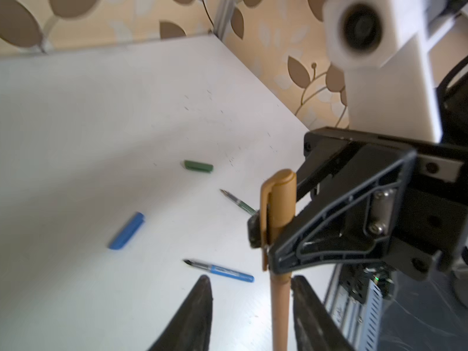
If a depth cutoff kept only the closer of the tan-brown pen at (278, 192) and the dark green pen at (228, 194), would the tan-brown pen at (278, 192) be kept?
[A] no
[B] yes
Answer:
[B]
Rotate this image 180 degrees: would the dark green pen at (228, 194) then appear higher than the blue pen at (216, 269)?
[A] no
[B] yes
Answer:
[A]
If each object's y is its pixel distance from the top edge of the image, which is farther from zero, the blue pen at (216, 269) or the dark green pen at (228, 194)?
[A] the dark green pen
[B] the blue pen
Answer:
[B]
